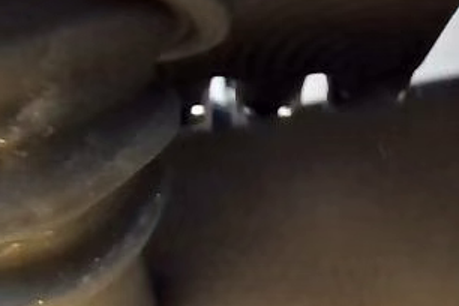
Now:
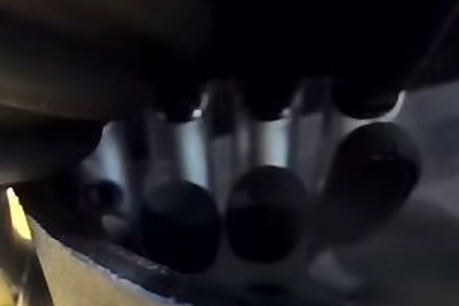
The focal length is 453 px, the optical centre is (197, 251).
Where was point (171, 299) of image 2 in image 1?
moved
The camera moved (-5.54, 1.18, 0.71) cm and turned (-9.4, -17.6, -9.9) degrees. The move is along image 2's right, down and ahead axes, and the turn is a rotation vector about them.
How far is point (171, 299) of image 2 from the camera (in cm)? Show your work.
Same point in image 1: it moved, so can't triangulate
Depth by eye ≈ 5.5 cm
